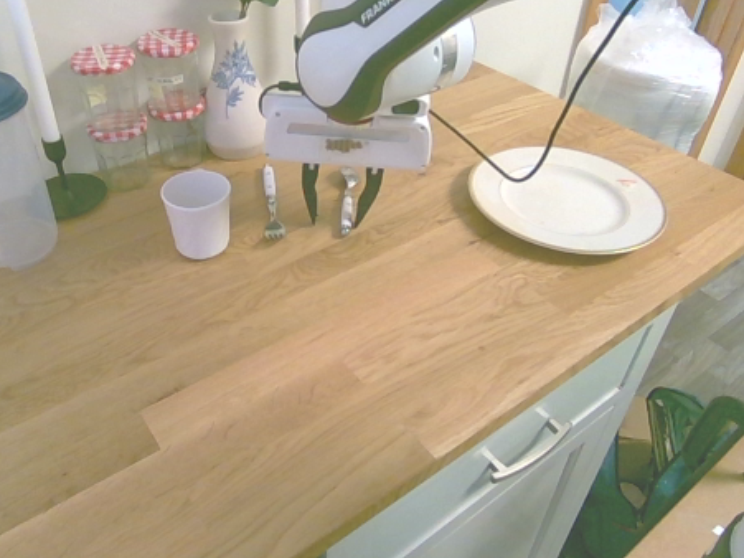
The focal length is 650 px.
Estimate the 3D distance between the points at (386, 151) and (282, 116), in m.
0.13
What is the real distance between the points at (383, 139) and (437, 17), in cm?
28.6
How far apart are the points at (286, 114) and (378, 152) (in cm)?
11.8
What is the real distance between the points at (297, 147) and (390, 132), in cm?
11.0
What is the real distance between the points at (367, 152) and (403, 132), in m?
0.05
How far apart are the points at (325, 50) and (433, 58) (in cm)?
10.3
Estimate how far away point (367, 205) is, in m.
0.82
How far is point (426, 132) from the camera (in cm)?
73.6
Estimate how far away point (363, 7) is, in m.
0.52
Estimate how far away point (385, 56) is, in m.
0.52
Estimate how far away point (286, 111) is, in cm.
74.0
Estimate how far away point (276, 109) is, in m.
0.74
